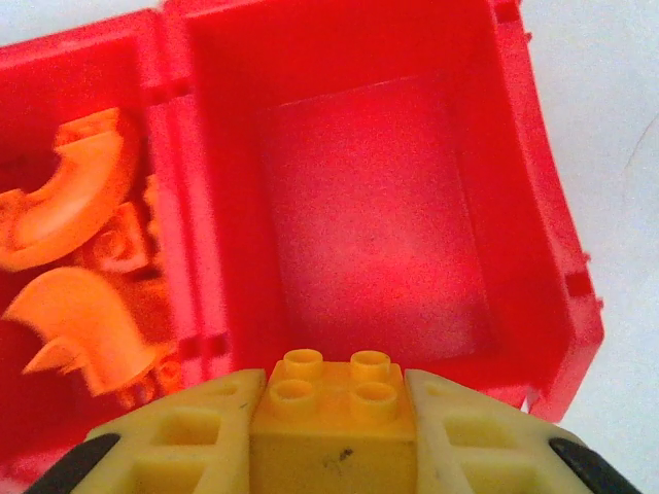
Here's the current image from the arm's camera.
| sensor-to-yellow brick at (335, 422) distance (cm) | 6.9 |
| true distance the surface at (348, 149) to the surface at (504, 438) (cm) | 16.5 |
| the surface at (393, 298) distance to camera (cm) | 19.8 |
